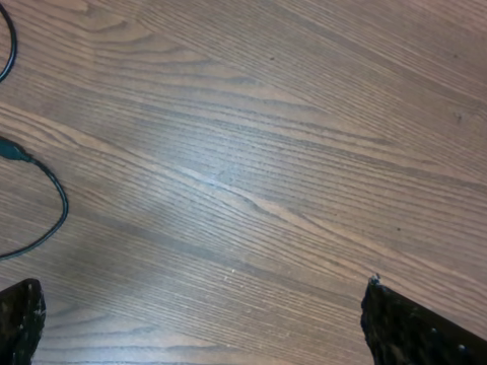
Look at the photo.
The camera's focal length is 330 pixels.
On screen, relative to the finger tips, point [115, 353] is lower.
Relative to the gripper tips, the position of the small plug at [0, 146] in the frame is higher.
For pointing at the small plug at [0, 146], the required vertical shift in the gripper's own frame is down.
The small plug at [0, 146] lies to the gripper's left.
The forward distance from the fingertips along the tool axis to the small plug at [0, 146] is 0.211 meters.
